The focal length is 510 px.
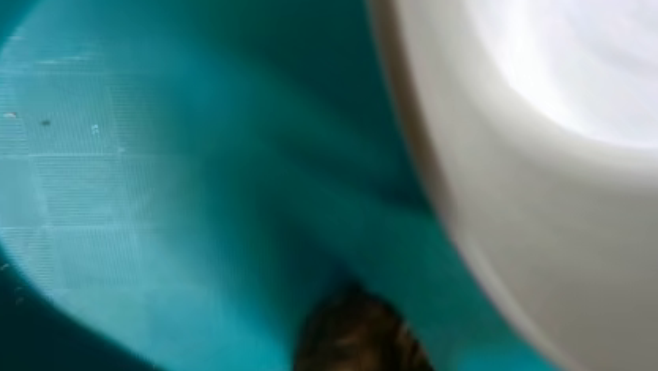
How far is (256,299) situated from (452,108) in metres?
0.049

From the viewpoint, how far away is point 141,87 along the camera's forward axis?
78 millimetres

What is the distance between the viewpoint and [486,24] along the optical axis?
78 millimetres

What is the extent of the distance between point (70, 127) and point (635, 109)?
0.298 feet

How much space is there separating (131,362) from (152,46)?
0.194 feet

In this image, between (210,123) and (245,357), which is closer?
(210,123)

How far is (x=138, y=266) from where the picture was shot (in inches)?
3.56

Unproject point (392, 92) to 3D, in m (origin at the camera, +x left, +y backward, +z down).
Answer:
(-0.010, -0.081, -0.014)

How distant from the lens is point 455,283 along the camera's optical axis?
0.098 m

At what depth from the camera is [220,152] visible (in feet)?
0.273

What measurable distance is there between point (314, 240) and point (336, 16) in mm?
38

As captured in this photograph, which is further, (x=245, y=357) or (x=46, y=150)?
(x=245, y=357)

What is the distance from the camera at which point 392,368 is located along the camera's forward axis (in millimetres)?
86

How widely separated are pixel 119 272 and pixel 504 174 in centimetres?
6.9

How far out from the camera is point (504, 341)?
0.346ft

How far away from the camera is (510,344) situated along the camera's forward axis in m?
0.106

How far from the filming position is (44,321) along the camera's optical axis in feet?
0.297

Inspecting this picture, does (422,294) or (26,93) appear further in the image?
(422,294)

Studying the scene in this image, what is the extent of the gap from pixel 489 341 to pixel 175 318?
0.064 meters

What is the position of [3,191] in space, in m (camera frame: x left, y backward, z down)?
(0.050, -0.082, 0.001)

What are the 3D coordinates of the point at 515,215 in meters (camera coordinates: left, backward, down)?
(-0.034, -0.091, 0.005)
